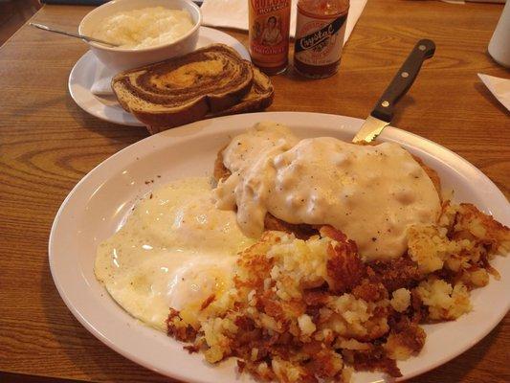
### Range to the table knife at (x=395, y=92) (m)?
About 0.573 m.

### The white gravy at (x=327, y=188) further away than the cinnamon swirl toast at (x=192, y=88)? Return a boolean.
false

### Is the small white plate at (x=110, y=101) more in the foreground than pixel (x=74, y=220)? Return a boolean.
false

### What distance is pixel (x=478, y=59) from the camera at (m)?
0.659 m.

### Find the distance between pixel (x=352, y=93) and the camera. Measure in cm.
62.2 cm.

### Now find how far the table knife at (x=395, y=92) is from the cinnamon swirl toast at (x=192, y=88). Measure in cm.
Straight line: 17.1 cm.

